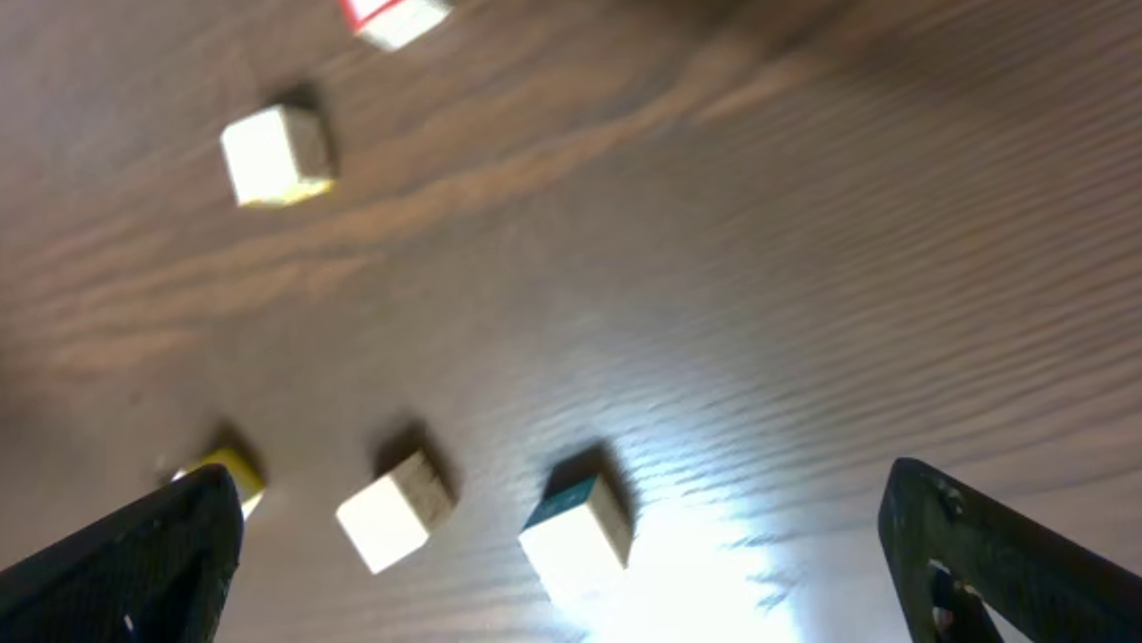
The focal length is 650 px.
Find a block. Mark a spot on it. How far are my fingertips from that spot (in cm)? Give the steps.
Where the fingertips would meet: pixel (545, 518), depth ≈ 9.5 cm
Block: pixel (396, 512), depth ≈ 25.8 cm
Forward = object depth - fingertip depth = 25.8 - 9.5 = 16.3 cm
Right of the fingertips ≈ -6.0 cm
Down from the fingertips ≈ 5.8 cm
Total distance = sqrt(forward^2 + right^2 + down^2) = sqrt(16.3^2 + (-6.0)^2 + 5.8^2) = 18.3 cm
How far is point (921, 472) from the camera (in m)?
0.09
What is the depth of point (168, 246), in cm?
31.3
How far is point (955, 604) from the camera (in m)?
0.08
